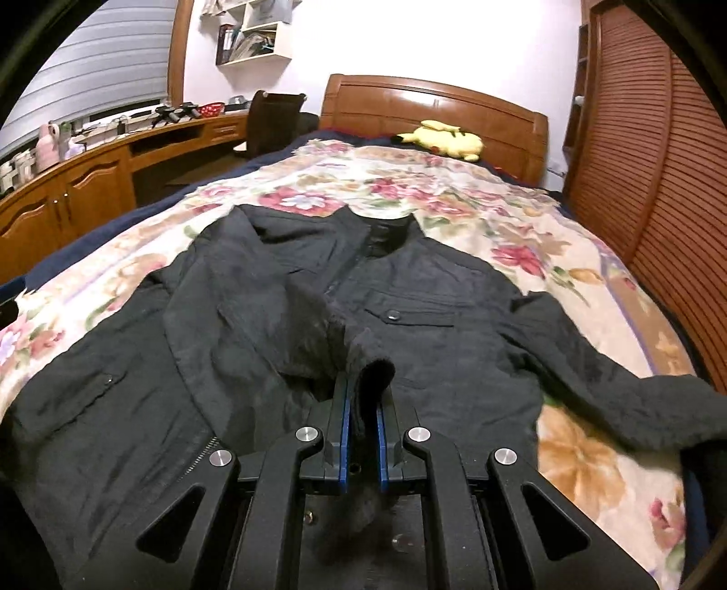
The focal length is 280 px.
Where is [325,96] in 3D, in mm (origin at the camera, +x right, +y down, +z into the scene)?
(-261, -1340, 1545)

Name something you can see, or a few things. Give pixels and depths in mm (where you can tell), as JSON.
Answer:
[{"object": "headboard", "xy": [436, 107], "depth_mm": 1415}, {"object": "floral blanket", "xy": [459, 200]}, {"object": "jacket", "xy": [255, 291], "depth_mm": 245}, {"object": "yellow plush toy", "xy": [443, 136], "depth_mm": 1365}]

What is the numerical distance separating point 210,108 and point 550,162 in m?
2.138

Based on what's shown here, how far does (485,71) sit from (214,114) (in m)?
1.670

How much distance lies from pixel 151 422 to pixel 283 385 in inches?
4.65

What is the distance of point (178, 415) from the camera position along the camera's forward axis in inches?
6.93

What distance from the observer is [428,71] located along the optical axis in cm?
134.3

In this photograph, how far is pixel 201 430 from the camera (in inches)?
6.73

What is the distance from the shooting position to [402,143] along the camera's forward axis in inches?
56.07

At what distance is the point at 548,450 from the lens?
219 mm

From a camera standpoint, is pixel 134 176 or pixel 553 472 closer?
pixel 553 472

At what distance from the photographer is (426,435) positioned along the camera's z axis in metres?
0.076

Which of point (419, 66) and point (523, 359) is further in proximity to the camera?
point (419, 66)

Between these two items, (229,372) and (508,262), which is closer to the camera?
(229,372)

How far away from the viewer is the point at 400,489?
2.52 inches

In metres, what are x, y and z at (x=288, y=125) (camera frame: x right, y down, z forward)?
(-0.387, -0.884, 1.238)

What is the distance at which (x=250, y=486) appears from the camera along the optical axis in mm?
61

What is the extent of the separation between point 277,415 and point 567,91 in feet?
6.996
